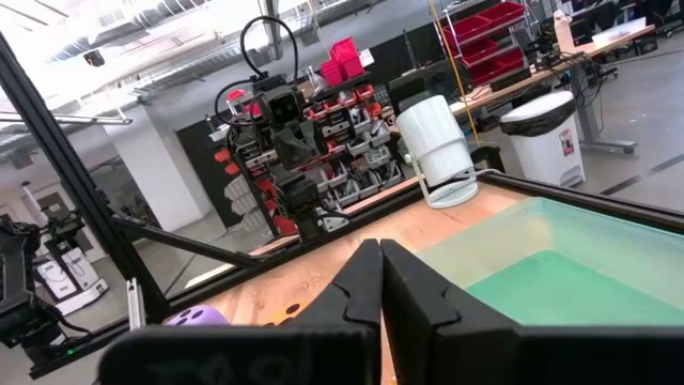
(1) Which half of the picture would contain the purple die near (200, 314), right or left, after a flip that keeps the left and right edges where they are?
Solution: left
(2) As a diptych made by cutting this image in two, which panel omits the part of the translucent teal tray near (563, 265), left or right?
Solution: left
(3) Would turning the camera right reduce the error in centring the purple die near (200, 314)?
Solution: no
